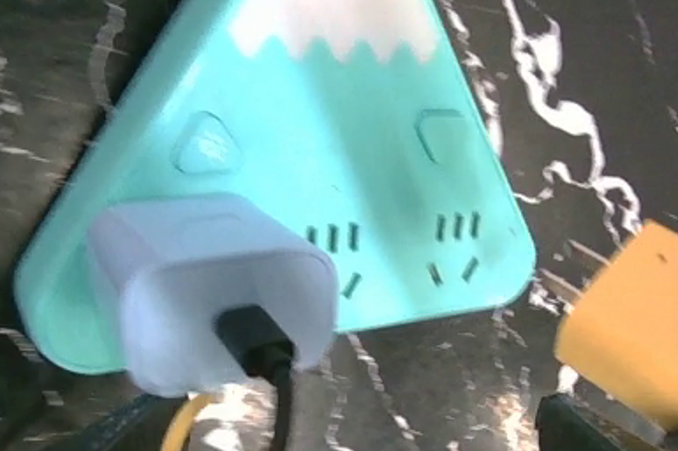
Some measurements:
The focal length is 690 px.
Q1. If the yellow block at x=673, y=328 had been mistakenly moved to exactly where the plug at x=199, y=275 is, which way would it need to go back in the image, right or left?
A1. right

Q2. In 'from the camera, the yellow block at x=673, y=328 is on the ___ of the plug', which option is correct, right or left?
A2. right

